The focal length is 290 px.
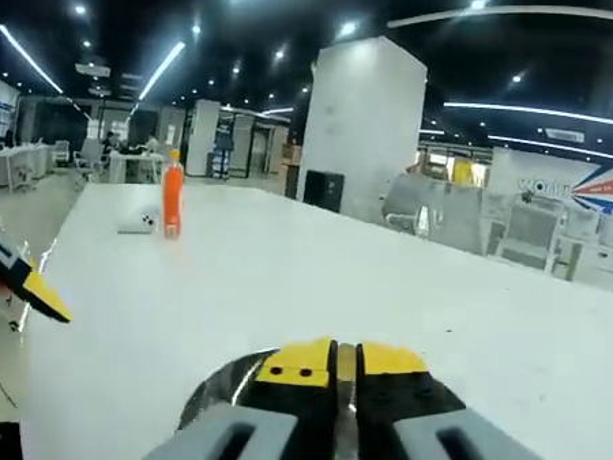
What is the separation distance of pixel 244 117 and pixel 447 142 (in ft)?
14.860

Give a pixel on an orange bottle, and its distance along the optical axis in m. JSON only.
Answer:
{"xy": [173, 198], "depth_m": 0.709}

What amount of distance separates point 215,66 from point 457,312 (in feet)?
17.723

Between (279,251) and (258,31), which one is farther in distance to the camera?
(258,31)

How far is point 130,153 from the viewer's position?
4958 millimetres

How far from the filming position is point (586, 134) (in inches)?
139.45

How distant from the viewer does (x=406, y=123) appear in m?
3.151

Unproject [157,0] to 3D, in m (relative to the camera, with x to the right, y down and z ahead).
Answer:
(-2.013, -2.706, 2.339)

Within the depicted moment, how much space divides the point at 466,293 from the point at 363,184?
240.3cm

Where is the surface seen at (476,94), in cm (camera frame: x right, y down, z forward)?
(279.4, -226.0, 380.8)

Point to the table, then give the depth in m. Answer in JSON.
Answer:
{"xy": [444, 324], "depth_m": 0.447}

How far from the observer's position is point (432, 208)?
2163mm

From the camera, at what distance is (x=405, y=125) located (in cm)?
314.8

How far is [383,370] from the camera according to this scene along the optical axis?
81 mm

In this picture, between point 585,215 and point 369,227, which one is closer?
point 369,227

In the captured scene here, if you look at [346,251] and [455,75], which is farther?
[455,75]

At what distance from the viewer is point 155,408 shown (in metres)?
0.223

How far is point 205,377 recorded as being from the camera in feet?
0.950

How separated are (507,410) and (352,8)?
3410 mm
